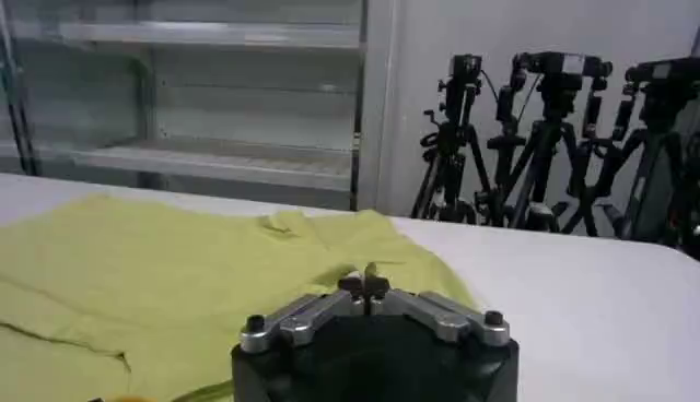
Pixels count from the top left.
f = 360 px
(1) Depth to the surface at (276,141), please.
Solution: 134.9cm
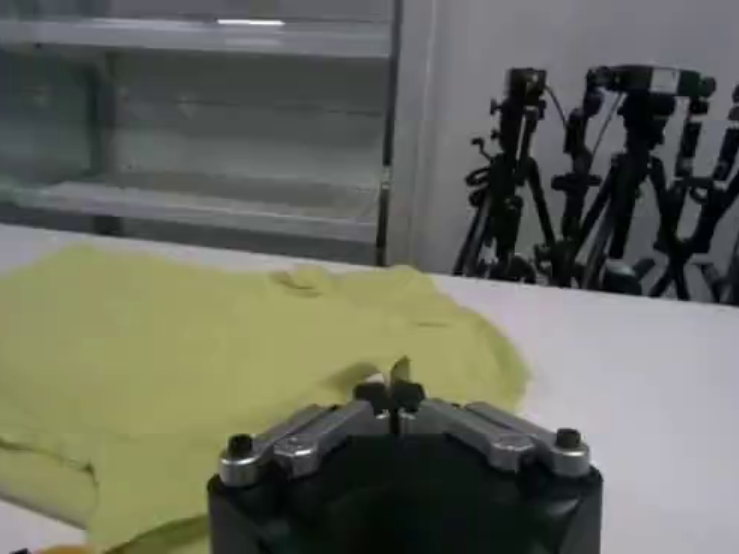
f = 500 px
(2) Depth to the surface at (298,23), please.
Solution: 130.8cm
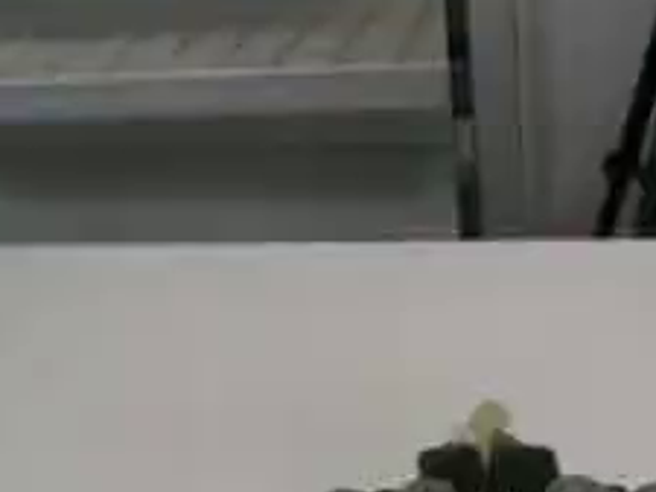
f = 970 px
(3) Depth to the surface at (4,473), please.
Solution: 33.0cm
